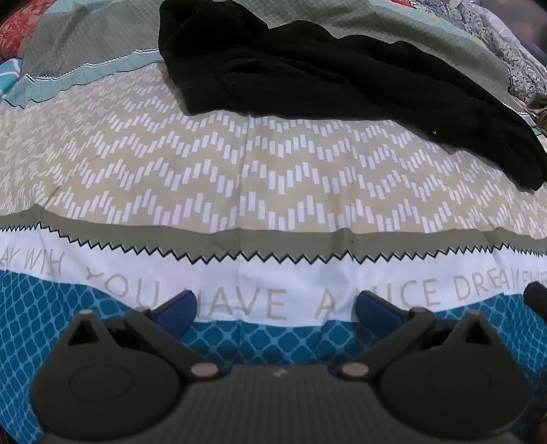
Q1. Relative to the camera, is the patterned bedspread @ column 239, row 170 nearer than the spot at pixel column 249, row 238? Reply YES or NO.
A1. NO

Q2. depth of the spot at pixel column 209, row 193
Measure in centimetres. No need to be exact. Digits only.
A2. 18

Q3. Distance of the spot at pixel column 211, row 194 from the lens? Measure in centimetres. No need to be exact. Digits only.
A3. 18

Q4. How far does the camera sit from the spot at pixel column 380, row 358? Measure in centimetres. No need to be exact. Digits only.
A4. 6

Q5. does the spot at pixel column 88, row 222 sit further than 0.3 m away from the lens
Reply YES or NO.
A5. NO

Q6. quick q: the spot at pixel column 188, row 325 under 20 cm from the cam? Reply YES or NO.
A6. YES

